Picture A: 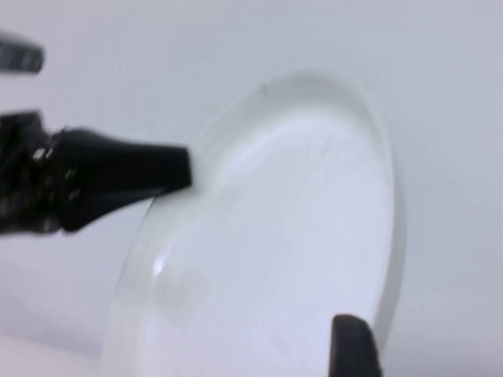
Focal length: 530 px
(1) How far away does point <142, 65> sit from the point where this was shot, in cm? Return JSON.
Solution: {"result_cm": 62.6}
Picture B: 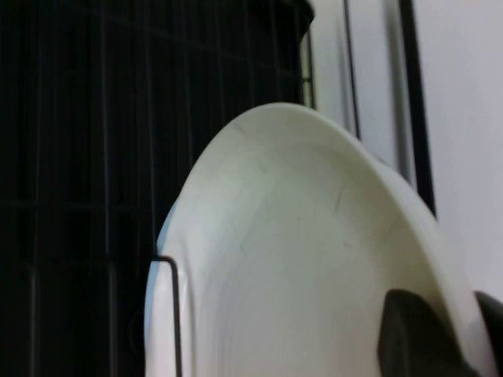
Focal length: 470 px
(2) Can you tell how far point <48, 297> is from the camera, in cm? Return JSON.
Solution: {"result_cm": 27.4}
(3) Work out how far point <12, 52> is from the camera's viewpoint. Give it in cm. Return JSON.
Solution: {"result_cm": 27.2}
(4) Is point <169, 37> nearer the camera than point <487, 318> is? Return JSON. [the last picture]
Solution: {"result": false}
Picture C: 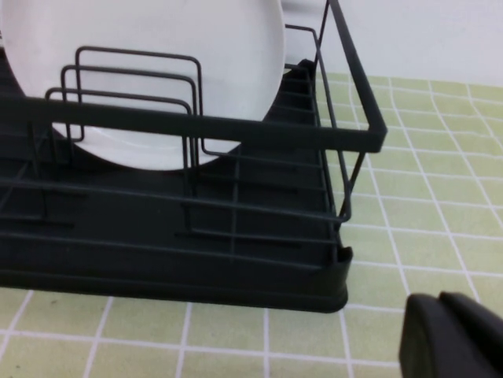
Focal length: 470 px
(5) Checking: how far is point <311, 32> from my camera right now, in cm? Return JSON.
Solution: {"result_cm": 57.3}
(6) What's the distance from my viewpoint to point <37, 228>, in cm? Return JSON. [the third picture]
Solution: {"result_cm": 32.1}
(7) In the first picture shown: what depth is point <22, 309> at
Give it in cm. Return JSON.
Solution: {"result_cm": 89.5}
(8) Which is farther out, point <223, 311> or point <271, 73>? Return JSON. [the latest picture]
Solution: {"result": "point <271, 73>"}
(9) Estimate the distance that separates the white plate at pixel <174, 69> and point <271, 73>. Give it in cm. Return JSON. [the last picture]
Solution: {"result_cm": 7.6}
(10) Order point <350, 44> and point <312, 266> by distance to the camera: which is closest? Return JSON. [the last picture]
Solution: {"result": "point <312, 266>"}
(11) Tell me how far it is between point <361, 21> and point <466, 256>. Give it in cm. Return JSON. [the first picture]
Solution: {"result_cm": 24.5}
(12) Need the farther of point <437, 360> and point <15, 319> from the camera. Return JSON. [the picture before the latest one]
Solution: {"result": "point <15, 319>"}
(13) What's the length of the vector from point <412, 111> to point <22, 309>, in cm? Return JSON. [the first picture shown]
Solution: {"result_cm": 71.6}
